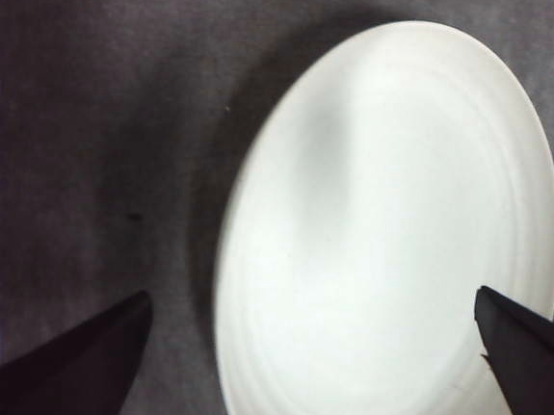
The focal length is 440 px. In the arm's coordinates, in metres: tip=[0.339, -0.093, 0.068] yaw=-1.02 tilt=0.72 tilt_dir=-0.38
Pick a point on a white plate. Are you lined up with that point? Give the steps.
White plate: pixel (395, 191)
Going straight down, the gripper lands at: (247, 281)
Offset right in the image ~ 0.078 m
Offset up in the image ~ 0.035 m
Image right, in the arm's axes = (cos(yaw), sin(yaw)) = (cos(-1.02), sin(-1.02)) = (0.523, -0.852)
Image up, in the arm's axes = (-sin(yaw), cos(yaw)) = (0.852, 0.523)
Move = offset right * image right + offset up * image up = 0.078 * (0.523, -0.852) + 0.035 * (0.852, 0.523) = (0.071, -0.048) m
Goal = tip + move = (0.339, -0.093) + (0.071, -0.048) = (0.410, -0.141) m
Length of the move = sqrt(0.071**2 + (-0.048)**2) = 0.086 m
Lined up (within 0.02 m)? 0.086 >= 0.02, so no
